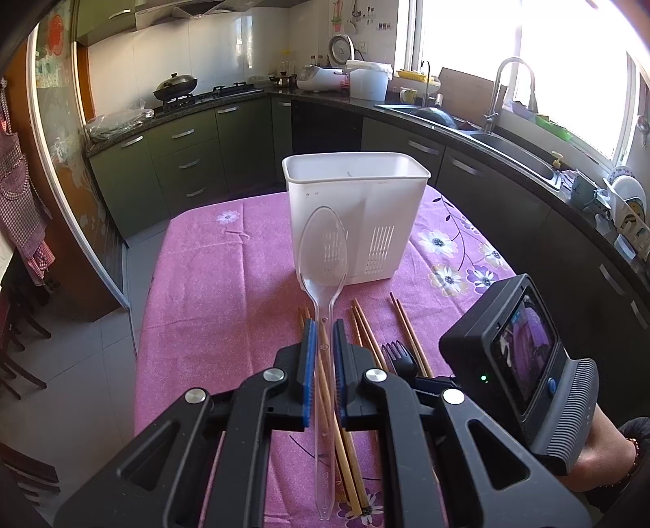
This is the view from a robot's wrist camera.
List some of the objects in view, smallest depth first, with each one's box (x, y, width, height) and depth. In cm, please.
white plastic basket: [282, 152, 149, 132], 22.9 cm
black fork: [381, 340, 40, 46], 24.1 cm
metal faucet: [482, 56, 55, 77], 76.0 cm
stainless steel sink: [375, 104, 105, 27], 88.0 cm
wooden cutting board: [439, 67, 68, 60], 89.1 cm
white plastic bucket: [346, 60, 46, 42], 99.2 cm
black wok with lid: [154, 73, 43, 29], 108.7 cm
white rice cooker: [297, 65, 50, 27], 114.0 cm

